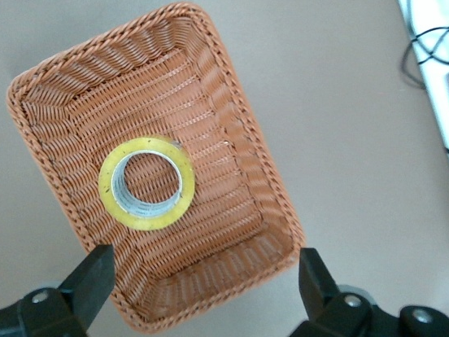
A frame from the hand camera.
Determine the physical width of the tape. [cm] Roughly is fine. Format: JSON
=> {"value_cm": 11}
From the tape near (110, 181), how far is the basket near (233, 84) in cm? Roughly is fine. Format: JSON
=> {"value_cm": 18}
